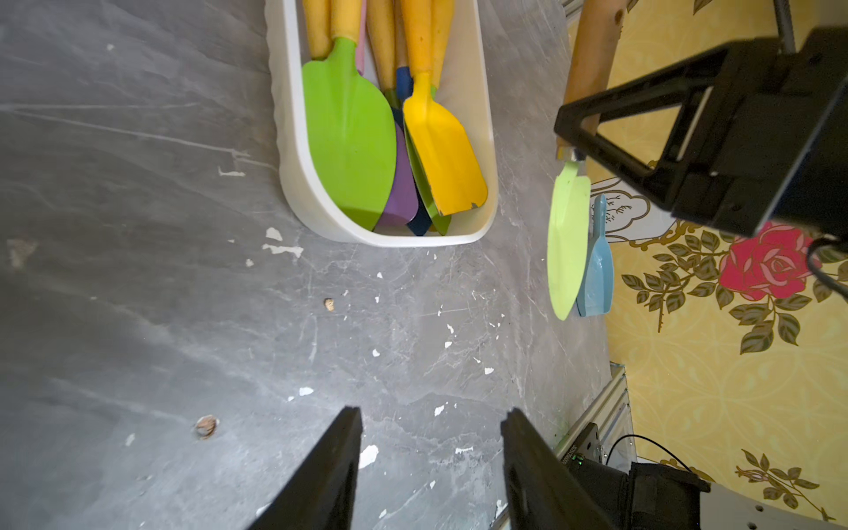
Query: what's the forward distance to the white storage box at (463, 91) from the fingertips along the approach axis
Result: 0.234 meters
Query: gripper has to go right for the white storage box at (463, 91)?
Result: Yep
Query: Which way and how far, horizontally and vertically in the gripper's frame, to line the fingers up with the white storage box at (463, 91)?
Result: Right: 0.035 meters and up: 0.093 meters
